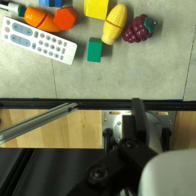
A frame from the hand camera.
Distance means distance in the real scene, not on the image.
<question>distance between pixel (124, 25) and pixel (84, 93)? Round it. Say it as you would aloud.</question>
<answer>nineteen centimetres</answer>
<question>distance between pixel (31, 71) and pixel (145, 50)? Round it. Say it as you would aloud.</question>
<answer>twenty-six centimetres</answer>
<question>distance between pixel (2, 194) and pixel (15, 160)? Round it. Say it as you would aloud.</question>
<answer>twenty centimetres</answer>
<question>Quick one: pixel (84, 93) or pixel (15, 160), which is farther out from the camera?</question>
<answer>pixel (15, 160)</answer>
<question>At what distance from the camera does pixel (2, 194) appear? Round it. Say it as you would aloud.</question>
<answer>ninety-four centimetres</answer>
